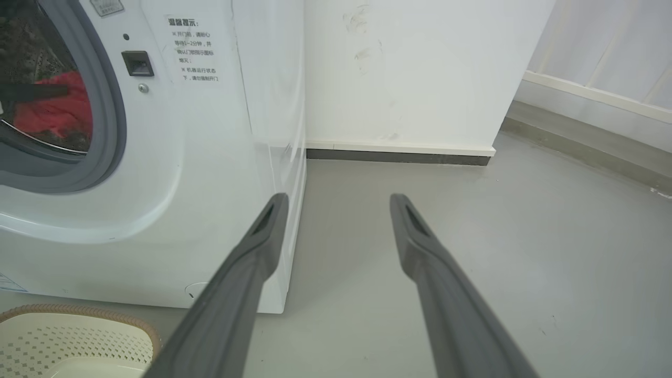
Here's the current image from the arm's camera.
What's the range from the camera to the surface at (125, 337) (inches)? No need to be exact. Maybe 15 in.
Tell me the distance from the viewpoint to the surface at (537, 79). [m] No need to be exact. Depth: 1.19 m.
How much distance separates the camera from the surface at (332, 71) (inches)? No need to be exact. 31 in or so.
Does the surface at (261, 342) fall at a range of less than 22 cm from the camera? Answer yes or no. no
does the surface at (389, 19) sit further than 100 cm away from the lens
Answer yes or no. no
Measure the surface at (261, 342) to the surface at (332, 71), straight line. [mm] Straight line: 727 mm.
